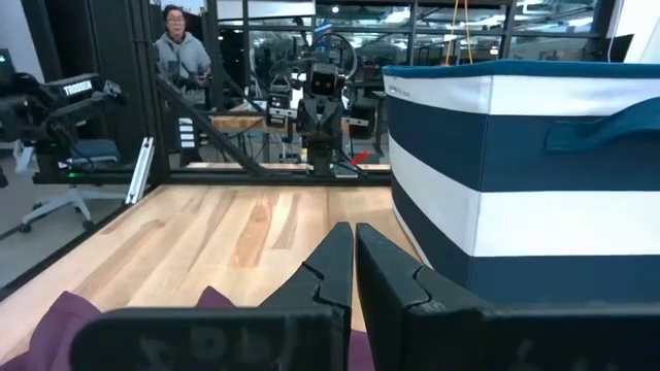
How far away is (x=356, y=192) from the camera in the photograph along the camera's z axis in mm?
750

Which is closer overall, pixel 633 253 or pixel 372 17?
pixel 633 253

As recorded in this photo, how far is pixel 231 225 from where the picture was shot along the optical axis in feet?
1.896

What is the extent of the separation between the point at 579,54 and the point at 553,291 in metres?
5.480

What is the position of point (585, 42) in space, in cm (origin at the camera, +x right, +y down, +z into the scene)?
(339.8, -189.2, 440.8)

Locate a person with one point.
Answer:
(180, 45)

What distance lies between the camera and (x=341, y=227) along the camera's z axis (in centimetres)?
9.9

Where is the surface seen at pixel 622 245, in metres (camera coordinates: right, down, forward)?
(0.270, 0.056, 0.305)

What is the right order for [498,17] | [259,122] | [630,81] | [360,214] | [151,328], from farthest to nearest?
[498,17], [259,122], [360,214], [630,81], [151,328]

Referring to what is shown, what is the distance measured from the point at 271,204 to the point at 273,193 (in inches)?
2.70

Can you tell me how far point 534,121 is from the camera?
0.823 ft

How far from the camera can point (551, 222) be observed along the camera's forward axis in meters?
0.291

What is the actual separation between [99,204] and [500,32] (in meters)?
5.187

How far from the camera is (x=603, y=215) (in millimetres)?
290

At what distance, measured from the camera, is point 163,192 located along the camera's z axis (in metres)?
0.722

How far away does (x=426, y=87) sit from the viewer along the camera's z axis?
336 millimetres

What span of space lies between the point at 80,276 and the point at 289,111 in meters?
0.386

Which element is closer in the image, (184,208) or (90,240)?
(90,240)
